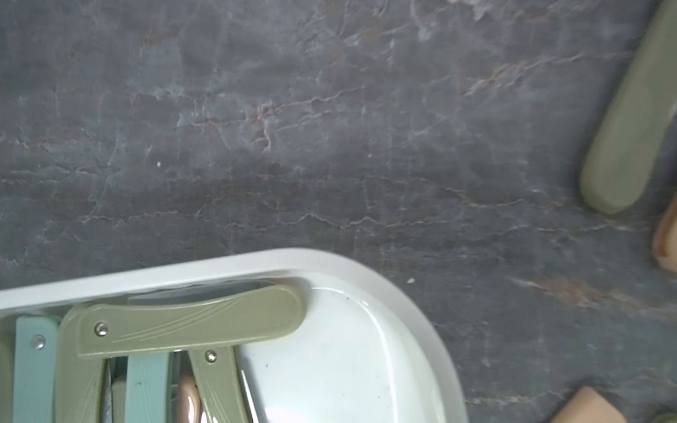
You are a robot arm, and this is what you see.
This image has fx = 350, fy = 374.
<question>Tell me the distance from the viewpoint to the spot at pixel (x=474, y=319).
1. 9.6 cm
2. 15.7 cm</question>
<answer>2</answer>
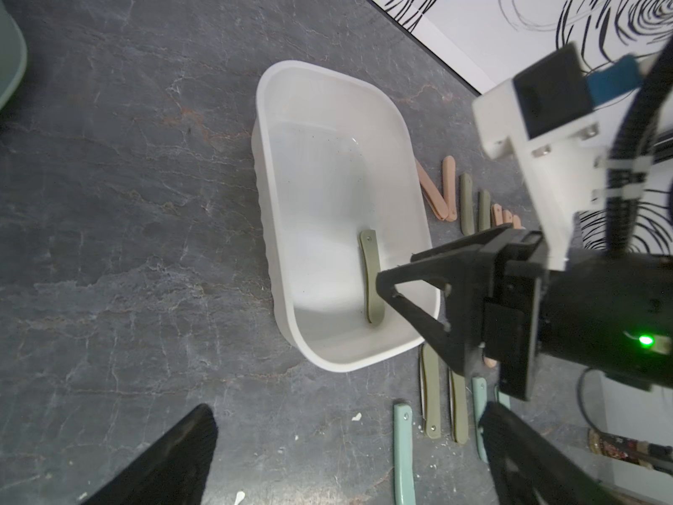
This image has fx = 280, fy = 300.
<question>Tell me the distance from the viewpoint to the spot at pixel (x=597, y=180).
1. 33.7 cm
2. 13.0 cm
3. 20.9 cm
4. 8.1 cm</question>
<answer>2</answer>
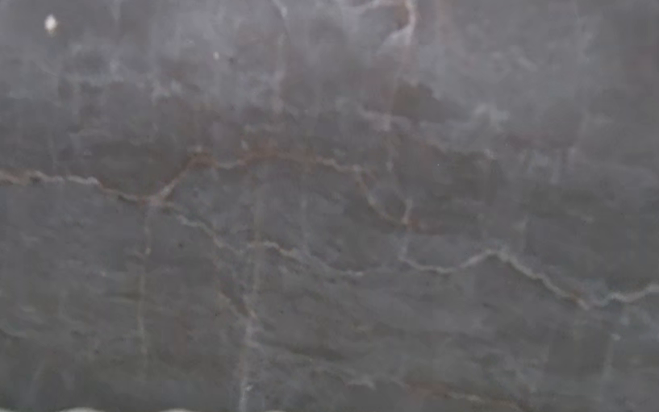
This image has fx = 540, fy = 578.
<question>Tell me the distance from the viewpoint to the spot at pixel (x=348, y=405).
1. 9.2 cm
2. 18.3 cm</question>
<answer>1</answer>
